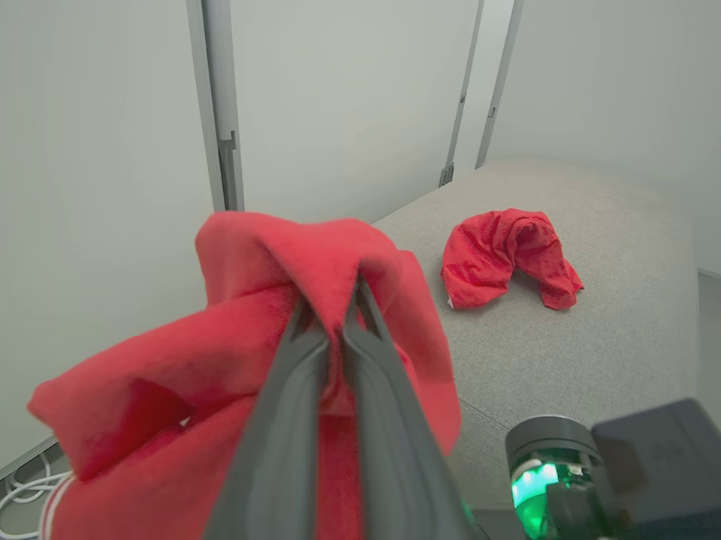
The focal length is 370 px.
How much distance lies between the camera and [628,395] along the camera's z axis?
39.1 centimetres

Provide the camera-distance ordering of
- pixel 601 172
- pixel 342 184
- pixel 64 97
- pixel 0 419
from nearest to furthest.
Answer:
pixel 64 97, pixel 0 419, pixel 342 184, pixel 601 172

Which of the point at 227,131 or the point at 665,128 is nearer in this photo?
the point at 227,131

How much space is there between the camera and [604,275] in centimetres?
56.4

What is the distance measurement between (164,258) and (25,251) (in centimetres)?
20.7

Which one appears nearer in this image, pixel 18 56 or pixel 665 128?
pixel 18 56

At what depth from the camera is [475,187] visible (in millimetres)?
893

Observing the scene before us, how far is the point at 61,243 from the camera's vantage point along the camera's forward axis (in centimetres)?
49.3

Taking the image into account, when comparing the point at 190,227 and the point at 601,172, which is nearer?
the point at 190,227

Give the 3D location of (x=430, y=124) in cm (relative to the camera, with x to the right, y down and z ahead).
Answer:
(25.0, -51.6, 129.1)

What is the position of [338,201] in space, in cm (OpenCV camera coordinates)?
(-6.1, -19.3, 102.0)

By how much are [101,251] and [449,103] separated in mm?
1224

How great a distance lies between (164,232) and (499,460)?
23.61 inches

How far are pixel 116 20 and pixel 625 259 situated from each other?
846mm

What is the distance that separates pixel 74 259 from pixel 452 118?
131.9cm

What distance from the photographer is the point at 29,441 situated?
551 mm

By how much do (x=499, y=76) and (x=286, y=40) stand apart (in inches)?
35.40

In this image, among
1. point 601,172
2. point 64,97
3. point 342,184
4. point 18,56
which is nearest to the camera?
point 18,56

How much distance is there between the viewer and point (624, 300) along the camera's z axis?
20.52 inches

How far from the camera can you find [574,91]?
116.0cm

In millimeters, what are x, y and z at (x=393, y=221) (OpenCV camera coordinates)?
(66, -95, 720)

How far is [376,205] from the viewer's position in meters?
1.199

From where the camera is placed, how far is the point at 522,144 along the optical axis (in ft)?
4.360
